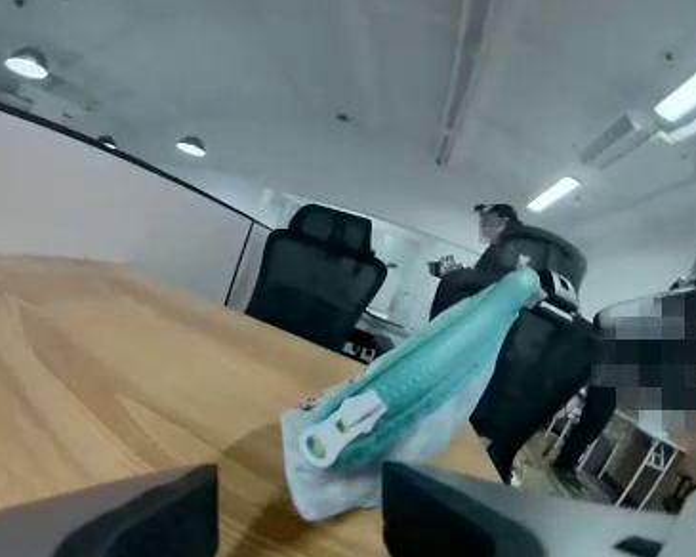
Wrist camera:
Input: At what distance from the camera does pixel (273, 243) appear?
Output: Somewhere near 1195 mm.
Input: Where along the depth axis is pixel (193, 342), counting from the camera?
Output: Roughly 296 mm from the viewpoint.
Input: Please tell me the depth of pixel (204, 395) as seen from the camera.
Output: Around 200 mm.
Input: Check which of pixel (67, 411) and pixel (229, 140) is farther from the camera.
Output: That's pixel (229, 140).
